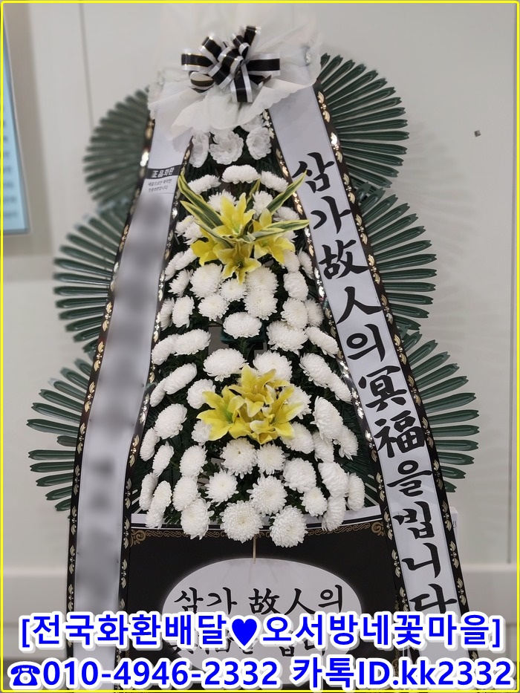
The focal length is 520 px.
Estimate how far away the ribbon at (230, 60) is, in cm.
118.0
